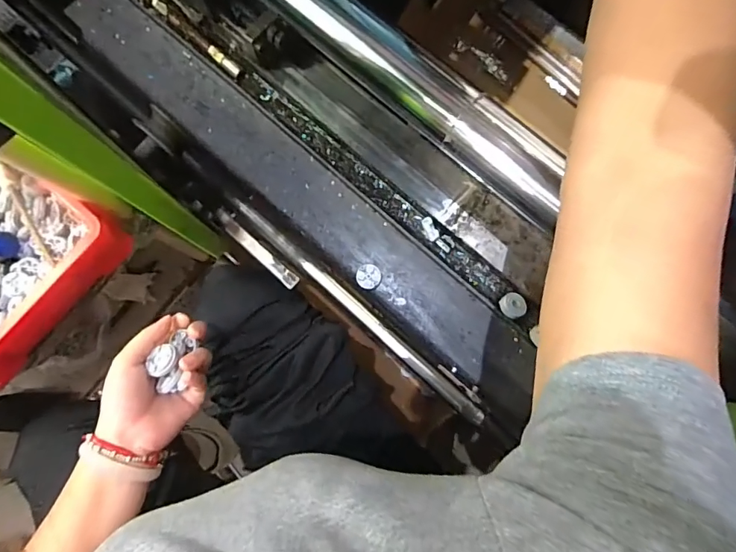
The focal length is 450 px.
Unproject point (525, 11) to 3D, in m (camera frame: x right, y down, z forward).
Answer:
(0.260, -0.438, 0.753)

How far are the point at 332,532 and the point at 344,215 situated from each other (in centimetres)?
38.9

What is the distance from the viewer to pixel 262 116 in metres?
0.589

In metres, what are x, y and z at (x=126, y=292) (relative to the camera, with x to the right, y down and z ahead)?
(-0.442, 0.029, 0.833)

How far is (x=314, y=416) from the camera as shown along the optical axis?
1.557ft

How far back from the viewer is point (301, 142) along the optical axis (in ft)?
1.913

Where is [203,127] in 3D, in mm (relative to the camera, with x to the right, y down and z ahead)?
(-216, -195, 596)

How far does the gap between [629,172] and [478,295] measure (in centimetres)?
30.7

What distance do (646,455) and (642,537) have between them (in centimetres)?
2.9

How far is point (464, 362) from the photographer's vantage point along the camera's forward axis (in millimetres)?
537

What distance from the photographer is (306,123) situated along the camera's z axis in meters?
0.586

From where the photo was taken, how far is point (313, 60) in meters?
0.630

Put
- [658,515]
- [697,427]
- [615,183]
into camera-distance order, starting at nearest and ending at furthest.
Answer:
[658,515]
[697,427]
[615,183]

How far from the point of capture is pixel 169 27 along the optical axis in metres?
0.615

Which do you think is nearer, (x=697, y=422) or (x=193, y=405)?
(x=697, y=422)

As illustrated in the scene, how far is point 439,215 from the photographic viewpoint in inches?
21.38

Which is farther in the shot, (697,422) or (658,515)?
(697,422)

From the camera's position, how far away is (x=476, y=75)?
843 millimetres

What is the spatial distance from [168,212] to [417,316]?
0.966 feet

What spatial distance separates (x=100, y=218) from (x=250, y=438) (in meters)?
0.307

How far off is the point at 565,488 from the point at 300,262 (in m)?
0.353

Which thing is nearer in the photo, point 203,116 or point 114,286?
point 203,116

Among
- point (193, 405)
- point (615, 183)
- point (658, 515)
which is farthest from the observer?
point (193, 405)
